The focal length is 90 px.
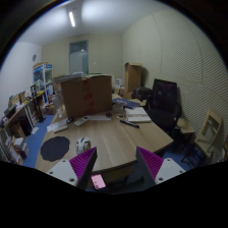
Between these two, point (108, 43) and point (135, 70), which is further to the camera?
point (108, 43)

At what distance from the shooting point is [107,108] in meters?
0.81

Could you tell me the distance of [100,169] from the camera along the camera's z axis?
31.9cm

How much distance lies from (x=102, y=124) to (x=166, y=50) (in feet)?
6.25

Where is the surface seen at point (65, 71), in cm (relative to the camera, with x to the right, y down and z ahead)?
(-214.2, -185.5, 318.1)

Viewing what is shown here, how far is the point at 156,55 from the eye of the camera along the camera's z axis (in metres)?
1.58

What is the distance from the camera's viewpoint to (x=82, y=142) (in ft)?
1.37

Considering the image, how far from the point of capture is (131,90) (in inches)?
91.46

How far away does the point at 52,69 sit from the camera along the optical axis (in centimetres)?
290.5

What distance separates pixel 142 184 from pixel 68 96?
118.5 centimetres

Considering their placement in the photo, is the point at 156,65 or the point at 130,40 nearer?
the point at 156,65

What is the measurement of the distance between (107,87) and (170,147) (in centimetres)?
138.9

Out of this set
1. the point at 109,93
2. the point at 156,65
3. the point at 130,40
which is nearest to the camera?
the point at 109,93

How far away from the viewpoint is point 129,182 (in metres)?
0.79

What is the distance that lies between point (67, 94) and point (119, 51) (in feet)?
12.79

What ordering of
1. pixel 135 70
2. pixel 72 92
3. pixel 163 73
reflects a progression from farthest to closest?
pixel 135 70
pixel 163 73
pixel 72 92

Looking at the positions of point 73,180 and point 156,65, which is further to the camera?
point 156,65

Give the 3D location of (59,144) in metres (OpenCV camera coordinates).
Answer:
(-0.327, 0.181, 0.436)

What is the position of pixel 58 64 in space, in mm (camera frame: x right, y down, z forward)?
(-2493, -2201, 2926)

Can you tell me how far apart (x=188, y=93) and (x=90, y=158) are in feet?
5.32

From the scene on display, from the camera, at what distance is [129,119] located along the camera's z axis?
642 mm

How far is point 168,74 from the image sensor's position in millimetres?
1424

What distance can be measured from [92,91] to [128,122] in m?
0.38
